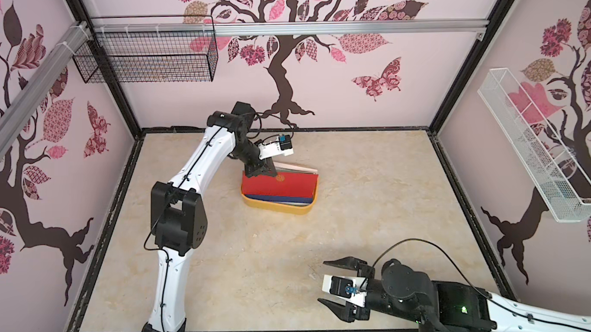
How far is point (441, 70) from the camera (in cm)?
109.2
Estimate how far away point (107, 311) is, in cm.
82.1
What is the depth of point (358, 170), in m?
1.110
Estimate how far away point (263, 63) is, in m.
1.083
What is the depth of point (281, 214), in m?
0.994
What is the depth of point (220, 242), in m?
0.951
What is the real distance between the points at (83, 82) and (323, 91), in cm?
77.8
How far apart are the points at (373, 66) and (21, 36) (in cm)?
98.9
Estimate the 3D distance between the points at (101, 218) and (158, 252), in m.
0.556
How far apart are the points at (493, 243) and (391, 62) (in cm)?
65.8
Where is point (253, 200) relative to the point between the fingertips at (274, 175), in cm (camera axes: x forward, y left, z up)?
5.9, 6.2, -8.0
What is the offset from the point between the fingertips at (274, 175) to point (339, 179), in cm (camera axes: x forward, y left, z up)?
17.8, -22.9, -2.2
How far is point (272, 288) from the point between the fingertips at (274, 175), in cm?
31.1
